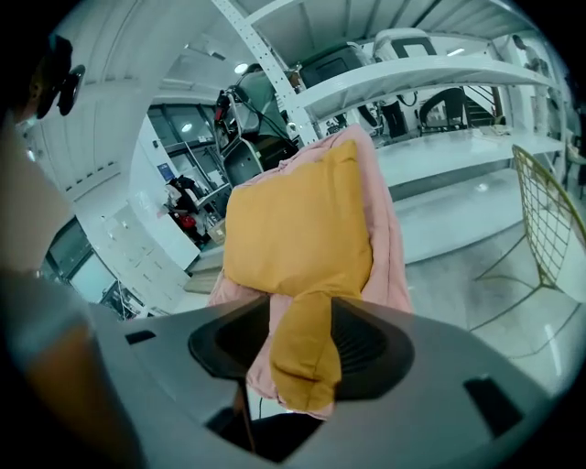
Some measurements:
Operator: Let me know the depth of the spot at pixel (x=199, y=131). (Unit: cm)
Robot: 330.7 centimetres
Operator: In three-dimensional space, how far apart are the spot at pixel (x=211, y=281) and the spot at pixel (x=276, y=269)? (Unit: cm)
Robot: 172.9 centimetres
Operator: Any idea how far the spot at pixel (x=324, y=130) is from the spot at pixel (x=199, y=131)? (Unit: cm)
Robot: 485.3 centimetres
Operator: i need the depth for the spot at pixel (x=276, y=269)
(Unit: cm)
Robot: 33.2 centimetres
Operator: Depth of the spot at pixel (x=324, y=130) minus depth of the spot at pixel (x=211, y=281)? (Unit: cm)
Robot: -73.5 centimetres
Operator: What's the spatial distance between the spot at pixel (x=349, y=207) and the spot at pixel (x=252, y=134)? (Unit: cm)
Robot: 70.5 centimetres
